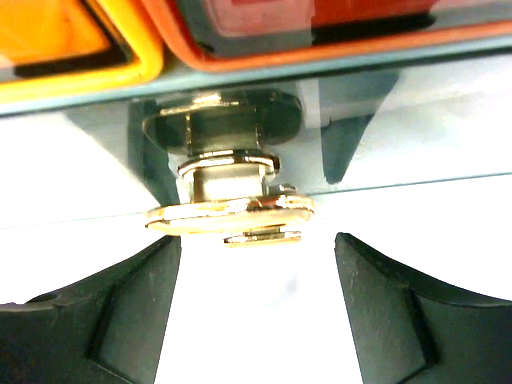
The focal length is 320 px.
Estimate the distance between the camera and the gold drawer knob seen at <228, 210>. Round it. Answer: Roughly 0.07 metres
